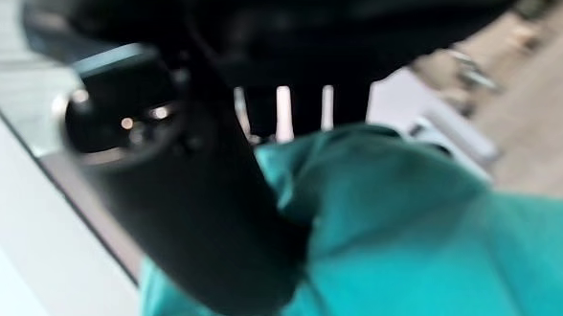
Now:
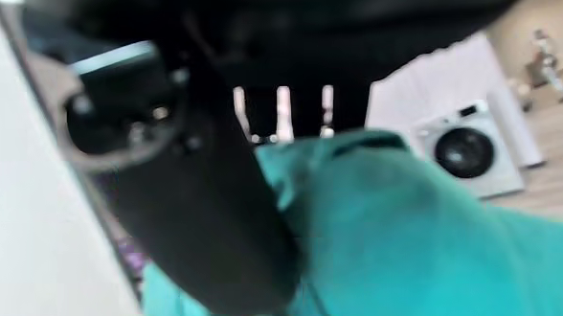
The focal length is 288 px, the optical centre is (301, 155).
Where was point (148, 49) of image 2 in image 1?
on the gripper
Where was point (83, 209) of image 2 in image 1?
hidden
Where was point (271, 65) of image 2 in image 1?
on the gripper
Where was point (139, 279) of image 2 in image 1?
out of view
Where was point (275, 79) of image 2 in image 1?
on the gripper
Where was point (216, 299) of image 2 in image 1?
on the gripper
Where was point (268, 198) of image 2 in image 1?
on the gripper
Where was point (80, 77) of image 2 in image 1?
on the gripper
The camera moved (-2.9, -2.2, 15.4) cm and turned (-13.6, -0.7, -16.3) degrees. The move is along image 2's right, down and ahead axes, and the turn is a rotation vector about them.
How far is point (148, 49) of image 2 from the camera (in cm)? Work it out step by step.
In image 1: it moves with the camera, so can't triangulate
Estimated depth ~ 4.8 cm
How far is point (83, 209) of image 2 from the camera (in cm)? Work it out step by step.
In image 1: hidden, so can't triangulate
Estimated depth ~ 27.9 cm
